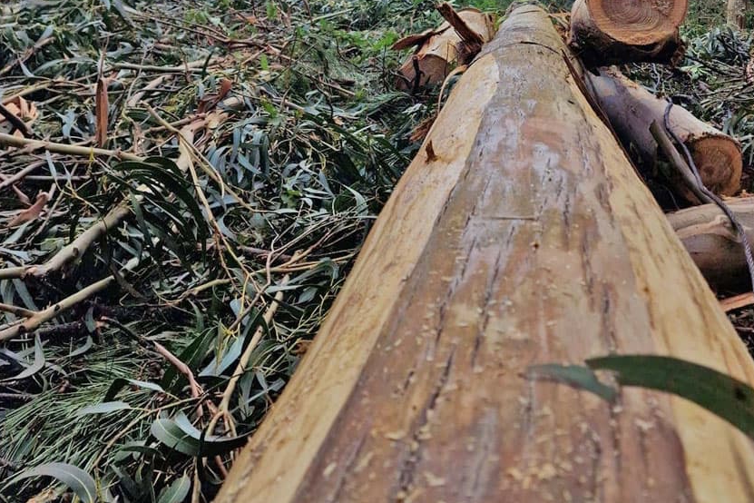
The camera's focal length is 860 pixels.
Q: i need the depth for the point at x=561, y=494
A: 139.5 cm
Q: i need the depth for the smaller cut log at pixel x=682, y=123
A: 343.2 cm
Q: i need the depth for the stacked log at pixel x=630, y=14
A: 368.6 cm
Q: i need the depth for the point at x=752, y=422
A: 143.9 cm
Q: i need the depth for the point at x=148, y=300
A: 274.9 cm
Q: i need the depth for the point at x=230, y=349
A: 237.4 cm
